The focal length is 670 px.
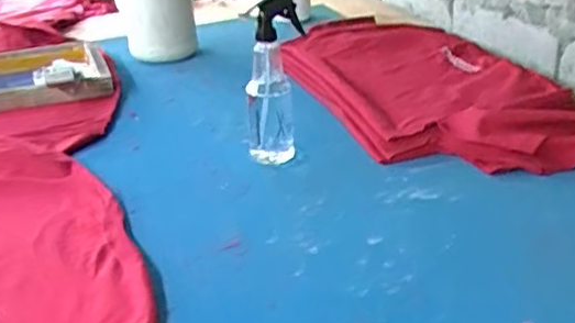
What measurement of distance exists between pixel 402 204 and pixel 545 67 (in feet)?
2.489

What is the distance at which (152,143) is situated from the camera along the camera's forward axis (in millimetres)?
1112

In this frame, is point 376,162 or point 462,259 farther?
point 376,162

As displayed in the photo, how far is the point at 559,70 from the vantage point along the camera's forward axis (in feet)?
4.727

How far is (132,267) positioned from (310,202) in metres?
0.259

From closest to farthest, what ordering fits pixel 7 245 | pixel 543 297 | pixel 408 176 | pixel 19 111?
pixel 543 297, pixel 7 245, pixel 408 176, pixel 19 111

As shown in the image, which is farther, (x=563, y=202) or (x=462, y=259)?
(x=563, y=202)

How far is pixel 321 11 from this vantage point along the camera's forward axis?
74.27 inches

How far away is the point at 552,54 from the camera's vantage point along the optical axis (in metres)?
1.453

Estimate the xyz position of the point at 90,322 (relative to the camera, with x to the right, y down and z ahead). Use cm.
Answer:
(-20.5, 16.8, 68.5)

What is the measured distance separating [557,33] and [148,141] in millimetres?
890

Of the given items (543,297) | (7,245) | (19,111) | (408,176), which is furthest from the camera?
(19,111)

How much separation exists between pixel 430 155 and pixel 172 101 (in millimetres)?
474

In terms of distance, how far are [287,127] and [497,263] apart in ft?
1.300

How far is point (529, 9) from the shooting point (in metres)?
1.495

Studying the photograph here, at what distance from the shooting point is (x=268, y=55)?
963 millimetres

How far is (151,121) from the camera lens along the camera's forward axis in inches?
45.95

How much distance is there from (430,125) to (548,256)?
0.323 m

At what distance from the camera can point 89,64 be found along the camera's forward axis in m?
1.430

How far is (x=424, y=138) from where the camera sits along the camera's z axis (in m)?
1.017

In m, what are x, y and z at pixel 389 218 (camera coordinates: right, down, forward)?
(0.130, 0.072, 0.854)

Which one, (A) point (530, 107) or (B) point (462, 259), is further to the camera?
(A) point (530, 107)

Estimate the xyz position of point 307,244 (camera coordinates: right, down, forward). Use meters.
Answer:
(0.024, 0.101, 0.808)
